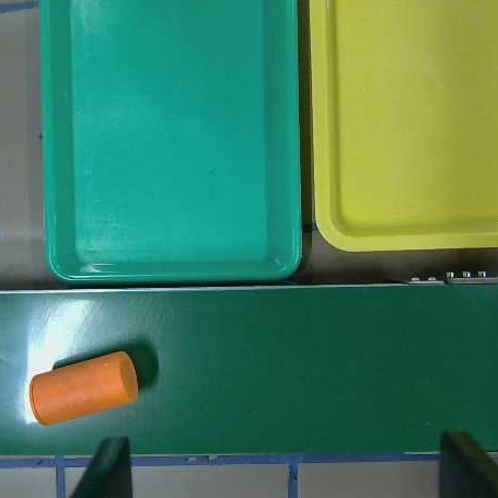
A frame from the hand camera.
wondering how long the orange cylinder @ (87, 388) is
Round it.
My estimate is 4 inches.
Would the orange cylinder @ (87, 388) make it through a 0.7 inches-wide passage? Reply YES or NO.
NO
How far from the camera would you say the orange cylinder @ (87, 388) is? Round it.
Roughly 17 inches.
